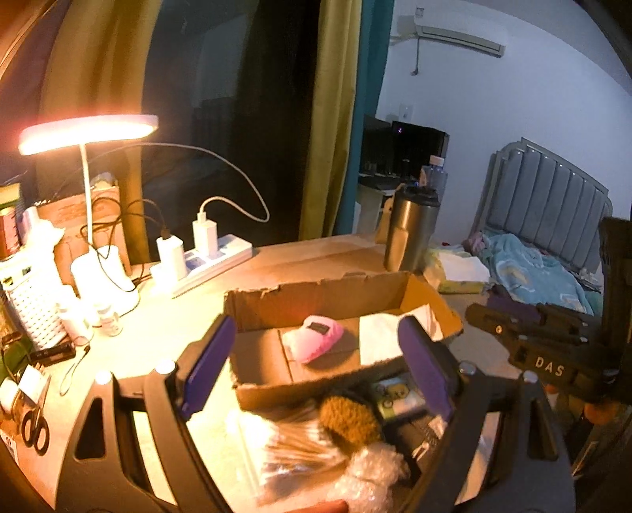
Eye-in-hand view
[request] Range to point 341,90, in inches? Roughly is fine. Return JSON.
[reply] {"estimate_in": 31}
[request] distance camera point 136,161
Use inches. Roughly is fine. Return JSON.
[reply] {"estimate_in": 14}
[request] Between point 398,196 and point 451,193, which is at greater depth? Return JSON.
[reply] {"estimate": "point 451,193"}
